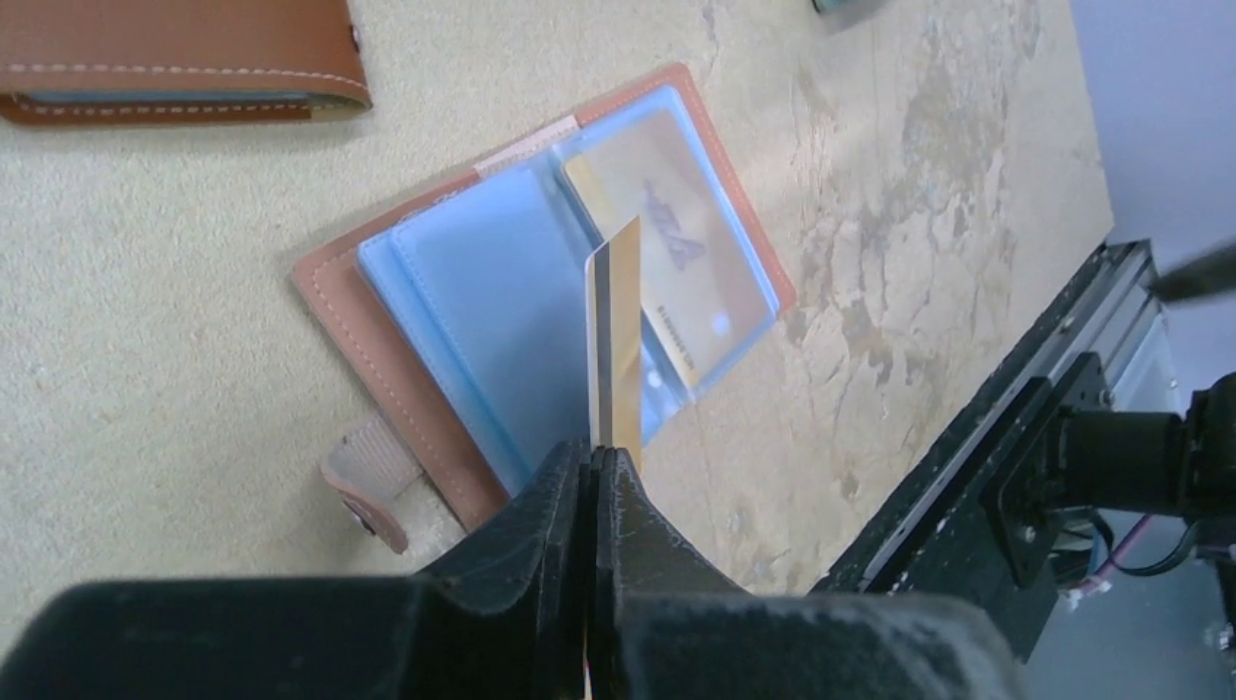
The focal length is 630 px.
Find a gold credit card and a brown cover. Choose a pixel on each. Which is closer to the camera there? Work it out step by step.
Gold credit card: at (633, 174), depth ≈ 21.0 cm
Brown cover: at (174, 47), depth ≈ 12.7 cm
Comparison: 12.7 < 21.0
Closer: brown cover
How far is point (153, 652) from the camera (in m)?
0.03
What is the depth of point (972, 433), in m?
0.37
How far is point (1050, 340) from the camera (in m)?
0.45
